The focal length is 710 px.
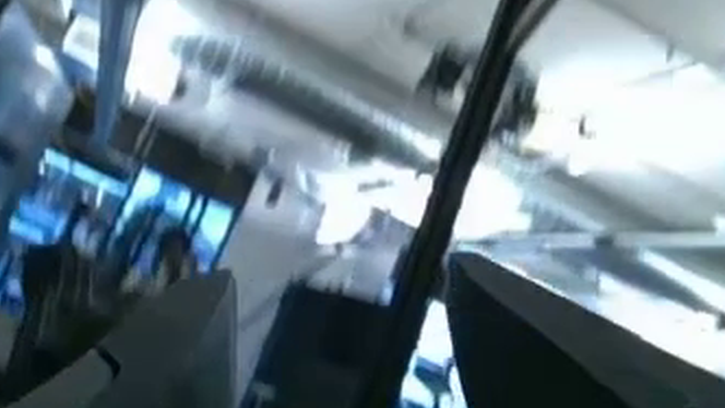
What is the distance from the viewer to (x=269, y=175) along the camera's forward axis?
4.941 m

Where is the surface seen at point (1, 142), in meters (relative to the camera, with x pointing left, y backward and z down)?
(0.672, -1.236, -0.112)

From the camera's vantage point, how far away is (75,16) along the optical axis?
420.1 centimetres

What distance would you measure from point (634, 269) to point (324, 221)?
1996mm

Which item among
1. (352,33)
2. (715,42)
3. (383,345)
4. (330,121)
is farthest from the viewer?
(330,121)

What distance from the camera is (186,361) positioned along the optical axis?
7.3cm

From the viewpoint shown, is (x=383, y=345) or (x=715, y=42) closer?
(x=383, y=345)

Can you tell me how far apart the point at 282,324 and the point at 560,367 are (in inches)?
164.59

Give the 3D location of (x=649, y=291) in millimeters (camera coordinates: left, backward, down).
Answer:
(-1778, -4750, 538)

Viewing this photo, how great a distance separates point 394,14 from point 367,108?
73.4cm

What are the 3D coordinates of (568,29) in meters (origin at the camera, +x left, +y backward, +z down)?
(-0.928, -3.322, -0.802)

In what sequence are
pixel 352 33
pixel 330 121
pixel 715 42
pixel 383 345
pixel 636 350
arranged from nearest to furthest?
pixel 636 350 → pixel 383 345 → pixel 715 42 → pixel 352 33 → pixel 330 121

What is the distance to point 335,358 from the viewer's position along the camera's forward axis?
12.361 feet

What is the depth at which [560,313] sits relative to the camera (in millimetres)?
87

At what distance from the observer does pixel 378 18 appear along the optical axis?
3.686 metres

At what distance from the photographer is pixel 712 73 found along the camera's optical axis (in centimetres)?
328.8

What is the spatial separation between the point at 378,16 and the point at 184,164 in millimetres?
1872

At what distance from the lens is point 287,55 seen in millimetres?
4045

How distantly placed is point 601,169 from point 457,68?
1227 millimetres

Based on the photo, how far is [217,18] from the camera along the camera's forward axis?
390.3cm

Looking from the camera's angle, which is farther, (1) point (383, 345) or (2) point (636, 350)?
(1) point (383, 345)

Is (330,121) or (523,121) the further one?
(330,121)

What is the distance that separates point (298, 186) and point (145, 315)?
16.145ft
